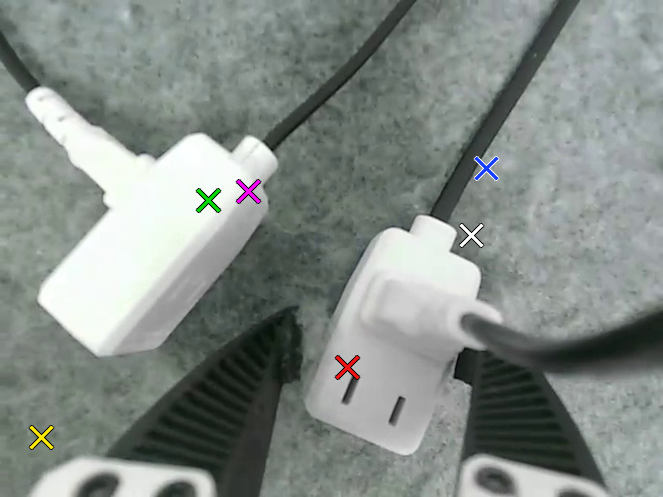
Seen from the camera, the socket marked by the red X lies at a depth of 4 inches.
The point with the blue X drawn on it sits 5 inches from the camera.
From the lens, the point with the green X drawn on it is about 4 inches away.
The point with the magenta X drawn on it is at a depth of 4 inches.
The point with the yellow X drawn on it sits 5 inches from the camera.
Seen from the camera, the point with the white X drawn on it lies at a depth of 5 inches.
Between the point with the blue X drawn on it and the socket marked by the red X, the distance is 3 inches.
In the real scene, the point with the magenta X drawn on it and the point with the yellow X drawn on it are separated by 4 inches, point to point.
